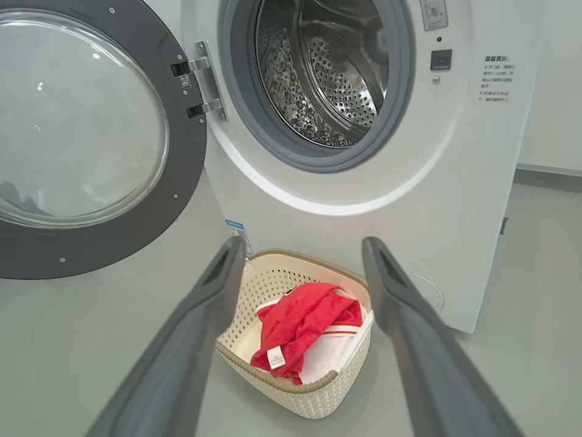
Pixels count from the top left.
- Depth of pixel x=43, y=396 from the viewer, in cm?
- around 56 centimeters
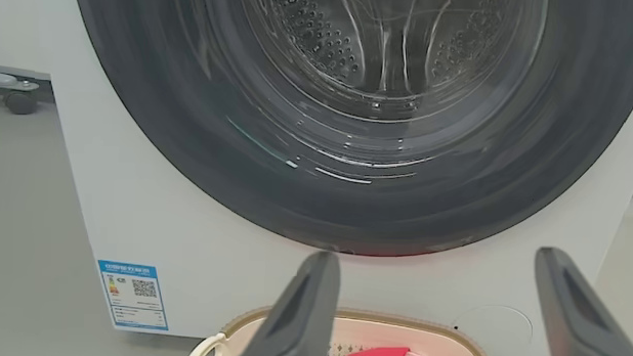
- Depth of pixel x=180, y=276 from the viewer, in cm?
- around 60 centimeters
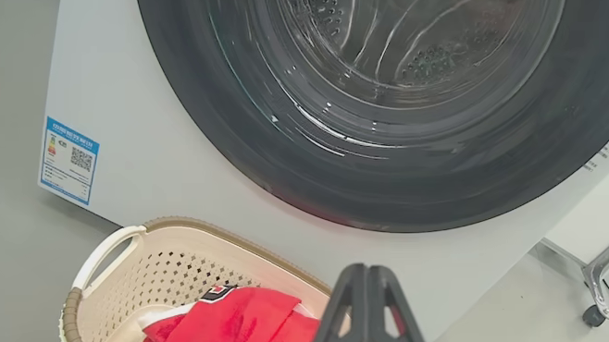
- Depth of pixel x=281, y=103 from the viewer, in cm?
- around 46 centimeters
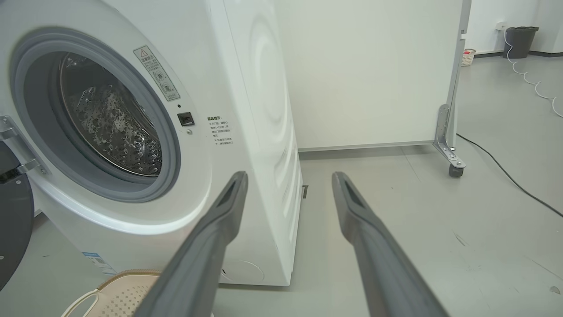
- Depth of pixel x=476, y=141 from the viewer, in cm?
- around 90 centimeters
